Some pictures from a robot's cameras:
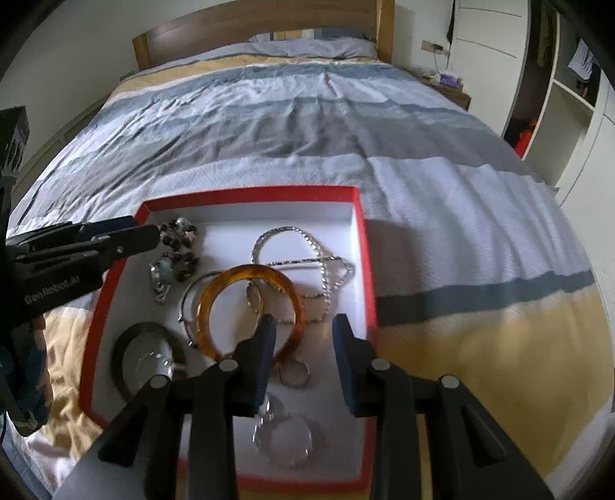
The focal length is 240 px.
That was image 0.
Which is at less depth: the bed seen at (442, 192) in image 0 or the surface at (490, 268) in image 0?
the surface at (490, 268) in image 0
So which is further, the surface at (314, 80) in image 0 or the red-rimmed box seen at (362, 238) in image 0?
the surface at (314, 80) in image 0
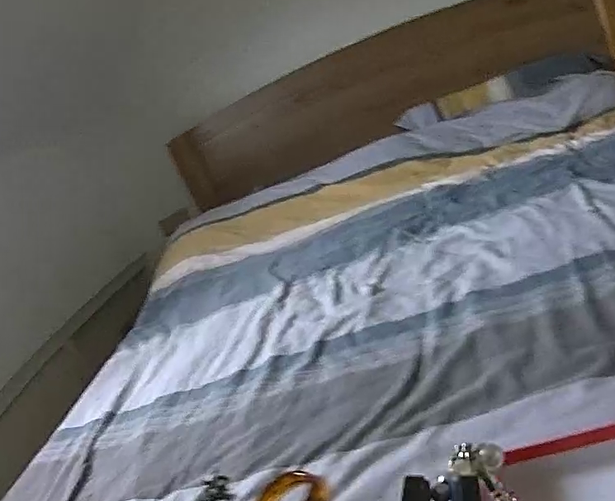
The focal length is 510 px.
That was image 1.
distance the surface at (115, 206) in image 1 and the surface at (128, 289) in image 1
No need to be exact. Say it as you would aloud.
forty centimetres
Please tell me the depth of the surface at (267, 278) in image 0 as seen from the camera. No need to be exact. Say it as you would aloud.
sixteen centimetres
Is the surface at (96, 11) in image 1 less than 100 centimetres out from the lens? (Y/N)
N
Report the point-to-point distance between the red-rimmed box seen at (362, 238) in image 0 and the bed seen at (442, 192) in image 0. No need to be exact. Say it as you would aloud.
fourteen centimetres
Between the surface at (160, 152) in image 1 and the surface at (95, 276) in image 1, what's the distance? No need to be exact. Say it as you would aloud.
fifty-nine centimetres
